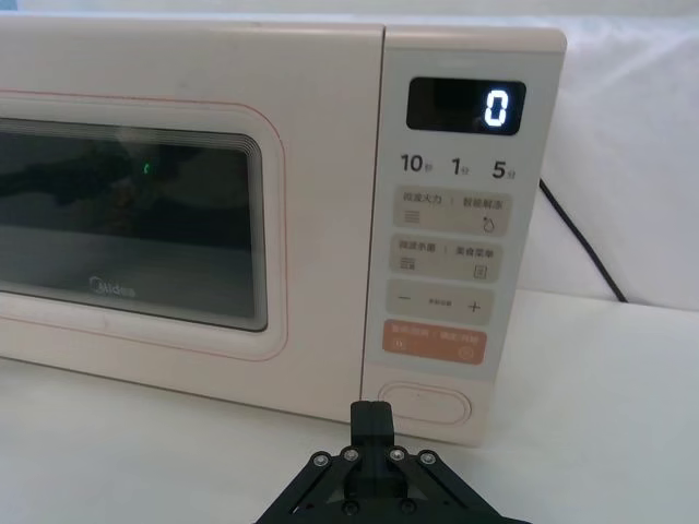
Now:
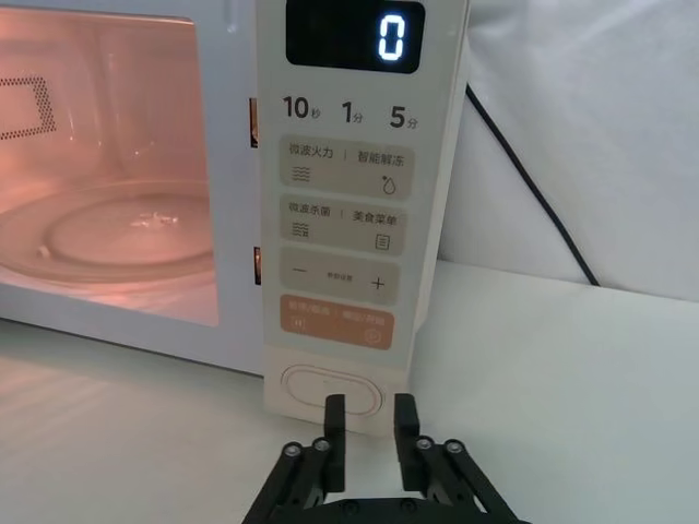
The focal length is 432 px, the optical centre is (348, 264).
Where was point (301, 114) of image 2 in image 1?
[416, 168]
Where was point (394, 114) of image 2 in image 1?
[496, 167]
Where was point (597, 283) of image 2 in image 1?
[625, 299]
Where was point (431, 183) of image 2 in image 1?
[525, 222]
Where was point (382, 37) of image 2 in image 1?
[488, 108]
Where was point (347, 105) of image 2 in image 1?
[456, 160]
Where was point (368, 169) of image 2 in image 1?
[471, 212]
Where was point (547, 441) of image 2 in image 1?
[611, 446]
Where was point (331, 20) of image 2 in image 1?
[447, 95]
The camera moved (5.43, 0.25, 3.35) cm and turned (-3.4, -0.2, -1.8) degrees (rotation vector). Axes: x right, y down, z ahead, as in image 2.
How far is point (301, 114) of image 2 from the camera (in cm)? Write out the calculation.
Same point in image 1: (416, 168)
Lens distortion: small
With the camera's turn undone = (416, 168) rotated by (3.4, 0.2, 1.8) degrees = (422, 143)
Disparity in x = 422 - 301 = 121 px
Pixels from centre = 422 - 348 = 74 px
Depth = (focal length * move right - pixels from centre * move ahead) / disparity = (432 * 5.43 - 74 * 3.35) / 121 = (2345.76 - 247.9) / 121 = 2097.86 / 121 = 17.3 cm
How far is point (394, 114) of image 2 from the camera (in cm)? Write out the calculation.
Same point in image 1: (496, 167)
Lens distortion: small
With the camera's turn undone = (496, 167) rotated by (3.4, 0.2, 1.8) degrees = (503, 144)
Disparity in x = 503 - 394 = 109 px
Pixels from centre = 503 - 348 = 155 px
Depth = (focal length * move right - pixels from centre * move ahead) / disparity = (432 * 5.43 - 155 * 3.35) / 109 = (2345.76 - 519.25) / 109 = 1826.51 / 109 = 16.8 cm
